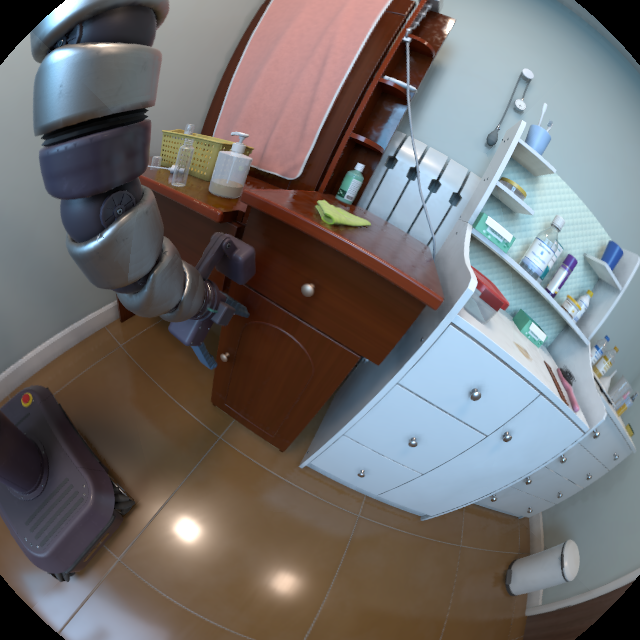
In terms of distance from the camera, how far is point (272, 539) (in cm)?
56.0

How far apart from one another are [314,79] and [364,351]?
86.5cm

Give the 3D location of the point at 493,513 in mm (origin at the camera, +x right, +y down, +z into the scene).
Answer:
(985, 1098, 837)

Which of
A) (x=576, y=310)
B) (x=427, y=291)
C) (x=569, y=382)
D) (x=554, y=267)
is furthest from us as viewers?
(x=554, y=267)

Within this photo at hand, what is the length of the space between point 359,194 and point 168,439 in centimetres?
105.7

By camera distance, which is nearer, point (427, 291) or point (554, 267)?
point (427, 291)

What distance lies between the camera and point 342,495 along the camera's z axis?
77.3 centimetres

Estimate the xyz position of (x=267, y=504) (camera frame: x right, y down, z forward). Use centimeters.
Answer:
(-17.7, 62.1, 65.4)

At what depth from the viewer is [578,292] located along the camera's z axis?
537mm

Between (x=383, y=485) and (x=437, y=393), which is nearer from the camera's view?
(x=437, y=393)

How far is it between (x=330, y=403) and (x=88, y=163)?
1156mm

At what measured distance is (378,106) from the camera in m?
0.559

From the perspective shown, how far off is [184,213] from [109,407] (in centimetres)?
74.8

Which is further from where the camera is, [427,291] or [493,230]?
[493,230]

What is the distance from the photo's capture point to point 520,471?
46.5 cm

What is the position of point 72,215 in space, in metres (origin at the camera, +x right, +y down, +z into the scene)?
(-0.169, -0.071, 0.096)

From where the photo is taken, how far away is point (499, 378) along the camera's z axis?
0.392 meters

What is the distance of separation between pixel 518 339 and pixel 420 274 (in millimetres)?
379

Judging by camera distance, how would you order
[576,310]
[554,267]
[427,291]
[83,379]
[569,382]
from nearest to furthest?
[427,291]
[569,382]
[576,310]
[554,267]
[83,379]

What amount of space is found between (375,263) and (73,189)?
0.374 meters

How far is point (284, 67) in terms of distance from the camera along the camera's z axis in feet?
1.749

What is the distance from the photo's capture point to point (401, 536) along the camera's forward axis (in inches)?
26.76

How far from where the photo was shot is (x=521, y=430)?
16.34 inches
